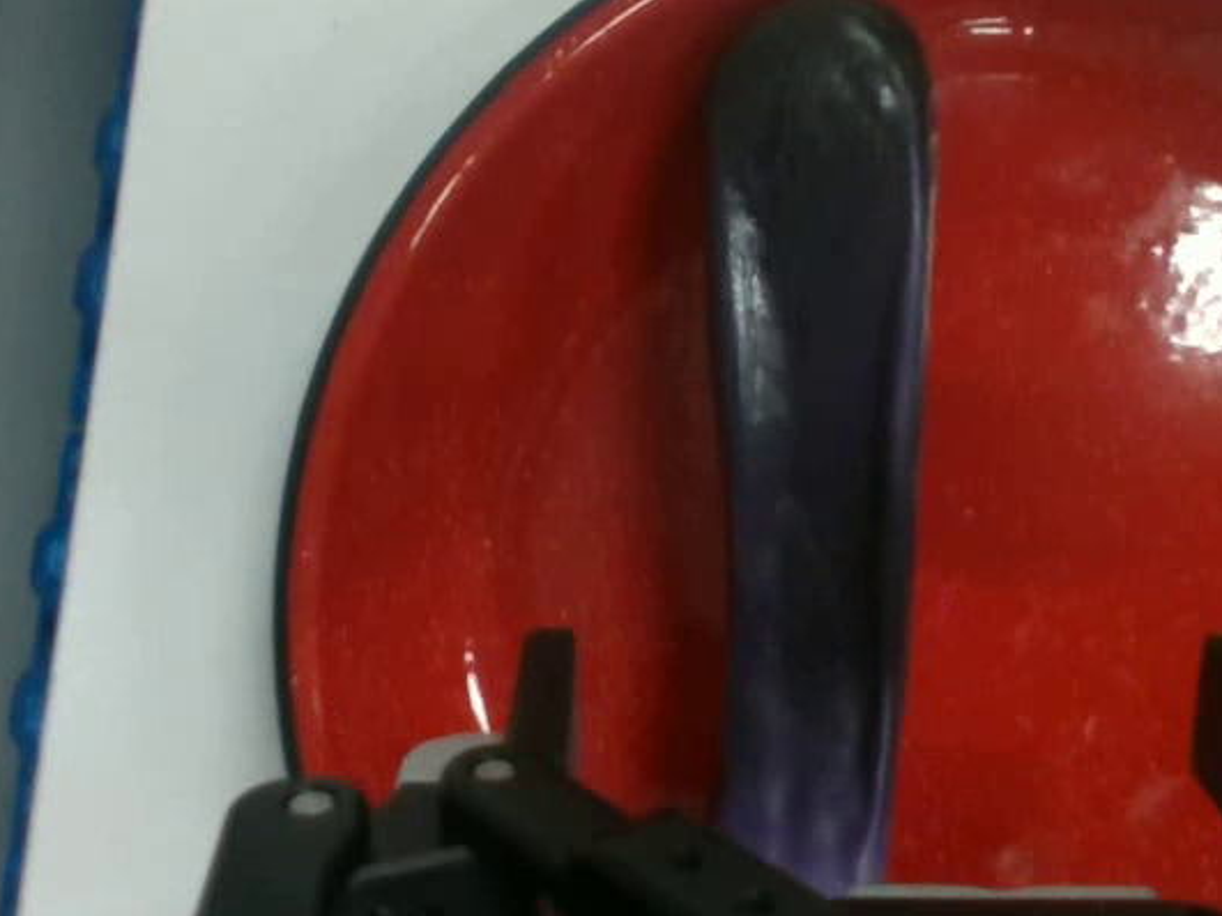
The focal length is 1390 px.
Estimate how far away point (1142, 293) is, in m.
0.254
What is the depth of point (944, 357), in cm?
25.6
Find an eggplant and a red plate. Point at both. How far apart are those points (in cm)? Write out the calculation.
Eggplant: pixel (822, 327), depth ≈ 22.7 cm
Red plate: pixel (532, 397), depth ≈ 26.3 cm
Difference in the image plane ≈ 5.1 cm
Depth difference = 26.3 − 22.7 = 3.6 cm
Distance = √(difference in the image plane² + depth difference²) = √(5.1² + 3.6²) = 6.2 cm
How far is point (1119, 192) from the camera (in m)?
0.256
